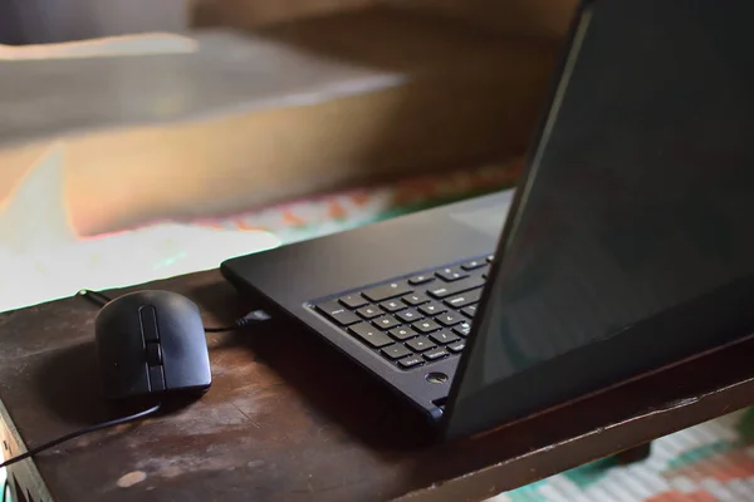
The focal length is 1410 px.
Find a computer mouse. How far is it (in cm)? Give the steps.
Position in the image: (151, 347)
Edge pixels: (96, 329), (209, 363)
Apparent size = √((209 - 96)² + (363 - 329)²) = 118 px
Physical size ≈ 6.5 cm
Distance = focal length × physical size / apparent size = 1410 × 6.5 / 118 = 77.7 cm
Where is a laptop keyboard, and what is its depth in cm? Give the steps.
Position in the image: (414, 314)
Edge pixels: (342, 329), (478, 299)
Apparent size = √((478 - 342)² + (329 - 299)²) = 139 px
Physical size ≈ 8.3 cm
Distance = focal length × physical size / apparent size = 1410 × 8.3 / 139 = 84.2 cm
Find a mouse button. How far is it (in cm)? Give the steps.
Position in the image: (126, 382)
Edge pixels: (104, 387), (148, 375)
Apparent size = √((148 - 104)² + (387 - 375)²) = 46 px
Physical size ≈ 2.5 cm
Distance = focal length × physical size / apparent size = 1410 × 2.5 / 46 = 76.6 cm
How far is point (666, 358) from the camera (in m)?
0.81
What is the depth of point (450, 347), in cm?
80.7
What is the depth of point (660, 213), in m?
0.71
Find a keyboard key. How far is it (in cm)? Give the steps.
Position in the image: (455, 288)
Edge pixels: (429, 293), (483, 280)
Apparent size = √((483 - 429)² + (293 - 280)²) = 56 px
Physical size ≈ 3.4 cm
Distance = focal length × physical size / apparent size = 1410 × 3.4 / 56 = 85.6 cm
